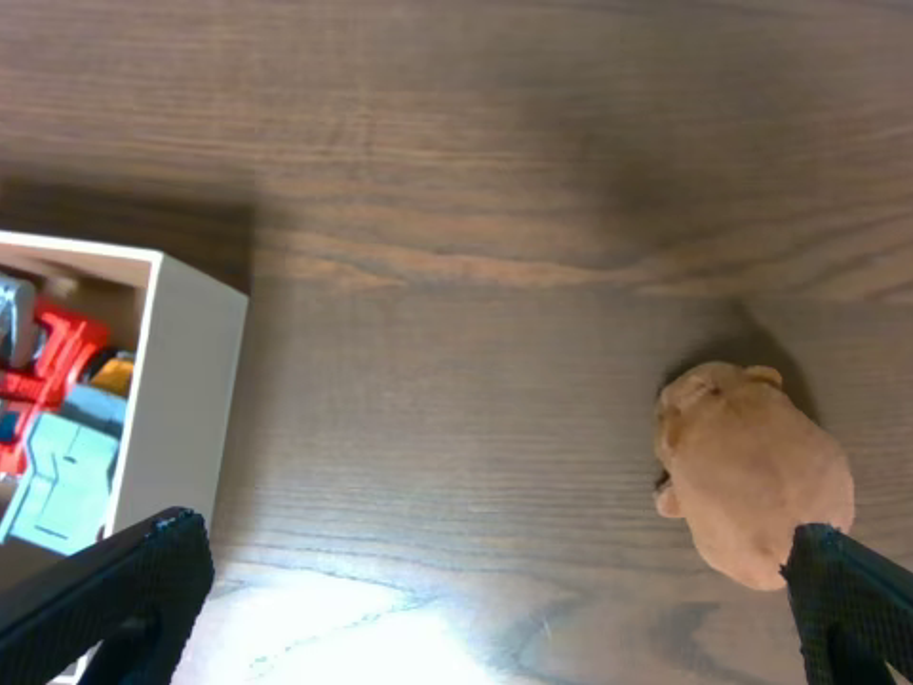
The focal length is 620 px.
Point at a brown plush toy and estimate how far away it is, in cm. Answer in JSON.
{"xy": [754, 463], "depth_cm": 28.7}
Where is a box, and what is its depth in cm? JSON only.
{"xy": [170, 311], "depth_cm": 28.9}
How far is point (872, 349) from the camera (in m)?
0.373
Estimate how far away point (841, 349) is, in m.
0.373
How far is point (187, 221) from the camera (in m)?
0.385
